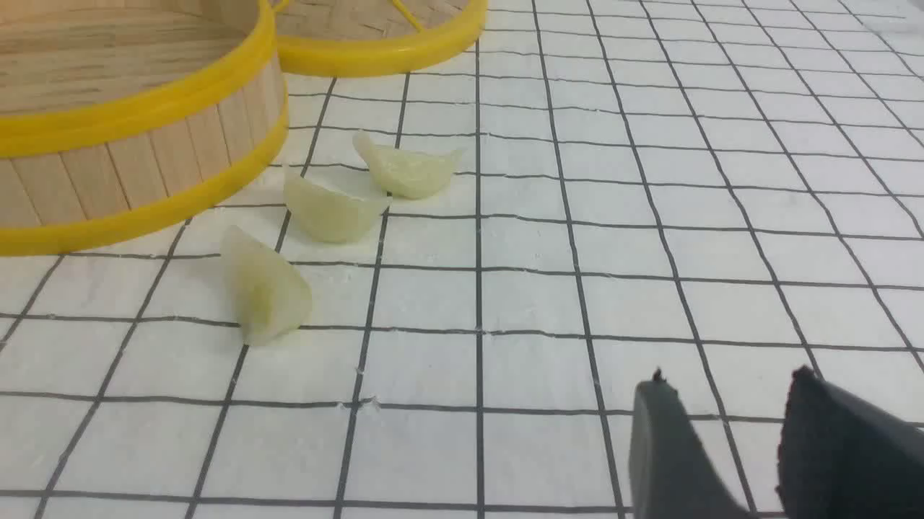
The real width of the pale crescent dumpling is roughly 3 centimeters.
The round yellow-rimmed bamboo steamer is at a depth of 29 centimeters.
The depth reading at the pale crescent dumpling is 27 centimeters.
